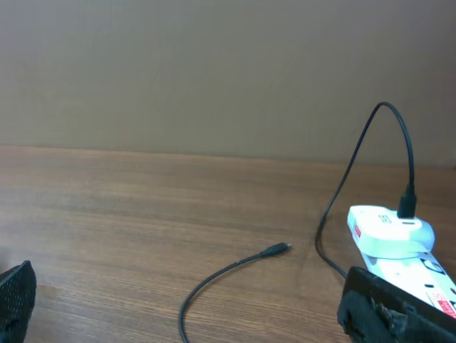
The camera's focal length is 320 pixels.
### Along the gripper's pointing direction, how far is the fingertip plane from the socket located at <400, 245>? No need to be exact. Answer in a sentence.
For the fingertips to be even with the socket located at <400, 245>, the arm must advance 0.18 meters.

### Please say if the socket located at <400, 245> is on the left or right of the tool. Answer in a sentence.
The socket located at <400, 245> lies to the gripper's right.

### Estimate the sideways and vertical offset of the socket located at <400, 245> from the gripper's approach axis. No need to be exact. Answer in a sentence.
The sideways and vertical offset from the gripper's axis to the socket located at <400, 245> is 0.21 meters right and 0.13 meters down.

